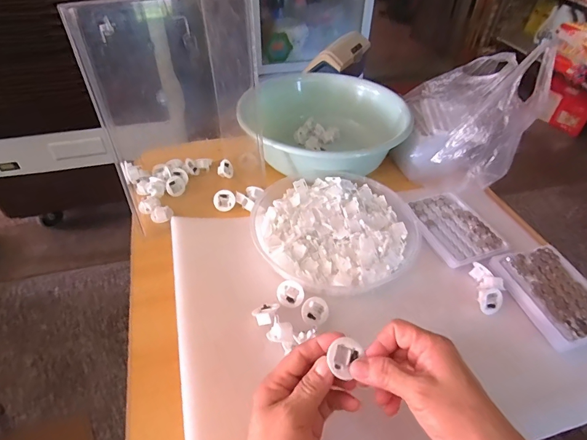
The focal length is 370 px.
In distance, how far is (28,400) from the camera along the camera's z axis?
41.00 inches

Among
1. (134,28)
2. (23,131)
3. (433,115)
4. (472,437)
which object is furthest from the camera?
(23,131)

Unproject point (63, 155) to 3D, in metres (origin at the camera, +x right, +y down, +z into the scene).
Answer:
(-0.784, -0.222, 1.267)

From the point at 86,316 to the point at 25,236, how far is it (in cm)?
51.8

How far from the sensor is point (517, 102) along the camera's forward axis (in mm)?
508

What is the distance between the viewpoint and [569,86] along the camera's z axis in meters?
2.215

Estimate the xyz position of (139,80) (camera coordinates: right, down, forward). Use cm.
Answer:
(-23.0, -20.9, 55.5)

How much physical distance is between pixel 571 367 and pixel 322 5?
211.2 centimetres

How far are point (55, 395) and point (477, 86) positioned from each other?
1288 millimetres

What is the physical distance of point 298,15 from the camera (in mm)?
2068

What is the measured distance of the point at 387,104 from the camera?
70.8cm

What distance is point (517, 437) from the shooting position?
0.257 m

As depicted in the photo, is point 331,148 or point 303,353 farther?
point 331,148

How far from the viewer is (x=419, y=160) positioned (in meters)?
0.614

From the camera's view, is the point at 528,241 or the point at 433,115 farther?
the point at 433,115

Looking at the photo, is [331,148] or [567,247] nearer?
[331,148]

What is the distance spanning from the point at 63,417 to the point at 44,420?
0.047 meters

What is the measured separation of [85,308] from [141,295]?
954 mm

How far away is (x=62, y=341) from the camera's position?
1159 mm

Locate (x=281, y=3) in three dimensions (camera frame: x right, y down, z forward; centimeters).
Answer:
(-6.3, -112.7, 193.4)

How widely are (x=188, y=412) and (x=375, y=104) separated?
2.001 ft

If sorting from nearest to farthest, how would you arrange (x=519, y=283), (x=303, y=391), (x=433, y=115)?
1. (x=303, y=391)
2. (x=519, y=283)
3. (x=433, y=115)

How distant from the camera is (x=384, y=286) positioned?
46.3cm
